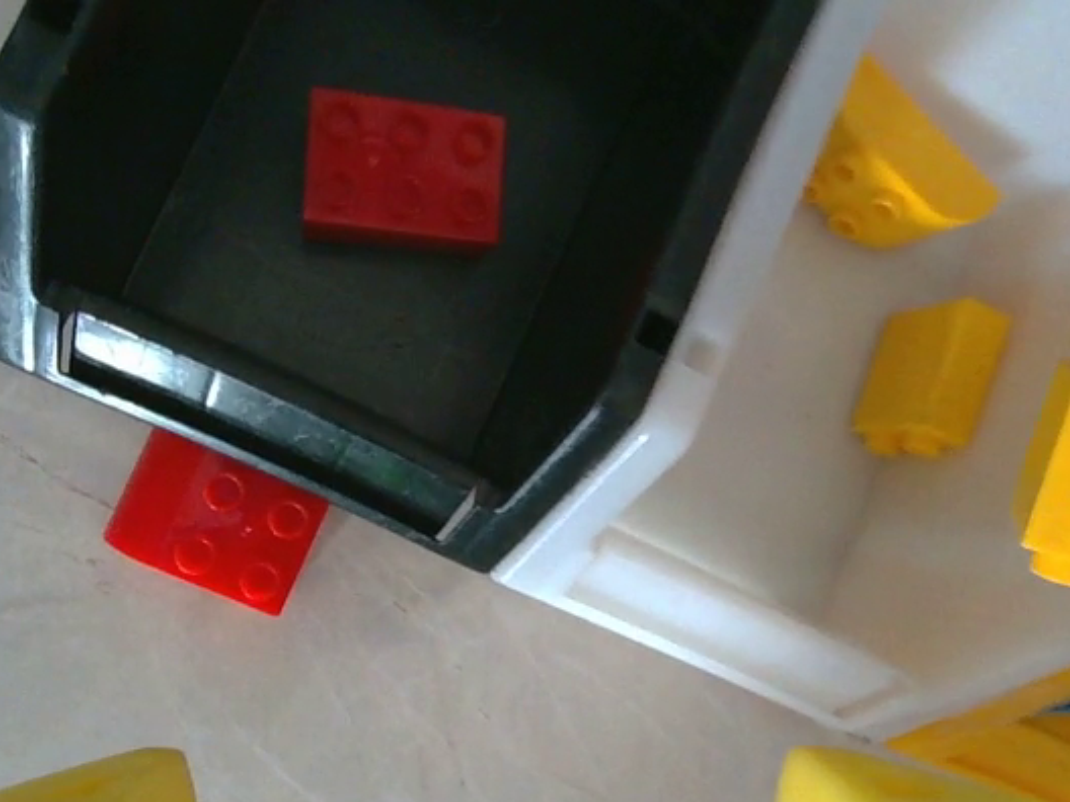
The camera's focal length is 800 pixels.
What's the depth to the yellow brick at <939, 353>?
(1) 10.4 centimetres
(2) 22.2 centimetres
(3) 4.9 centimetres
(2)
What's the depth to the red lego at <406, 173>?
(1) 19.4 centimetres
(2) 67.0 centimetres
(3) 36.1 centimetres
(1)
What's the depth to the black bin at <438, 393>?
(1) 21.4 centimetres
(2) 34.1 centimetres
(1)
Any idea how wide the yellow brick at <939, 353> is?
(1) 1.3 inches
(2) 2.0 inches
(1)
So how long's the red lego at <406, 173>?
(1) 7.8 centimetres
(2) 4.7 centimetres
(2)
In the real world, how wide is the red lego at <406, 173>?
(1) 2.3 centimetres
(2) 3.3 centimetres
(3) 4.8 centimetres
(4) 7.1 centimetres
(2)
